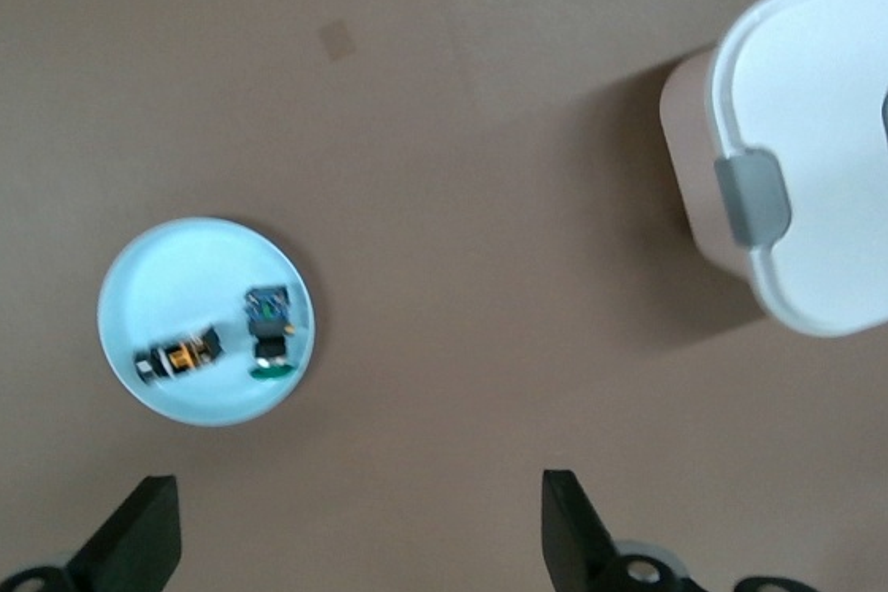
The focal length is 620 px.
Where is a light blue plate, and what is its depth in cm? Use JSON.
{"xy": [181, 280], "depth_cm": 54.3}
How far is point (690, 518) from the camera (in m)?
0.60
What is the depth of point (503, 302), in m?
0.56
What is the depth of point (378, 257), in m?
0.55
